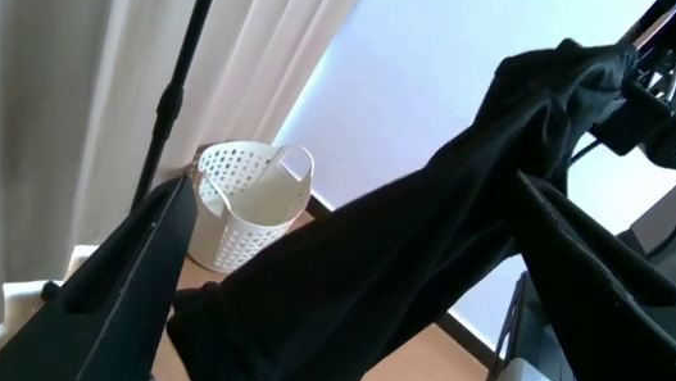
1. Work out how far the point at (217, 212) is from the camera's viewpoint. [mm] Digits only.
1230
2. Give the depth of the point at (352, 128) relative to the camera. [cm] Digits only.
161.6
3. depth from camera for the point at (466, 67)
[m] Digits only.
1.369
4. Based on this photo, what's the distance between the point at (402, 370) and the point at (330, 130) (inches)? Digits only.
37.7
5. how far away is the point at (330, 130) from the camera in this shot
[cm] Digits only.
165.2
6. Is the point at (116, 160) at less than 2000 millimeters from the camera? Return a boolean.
true
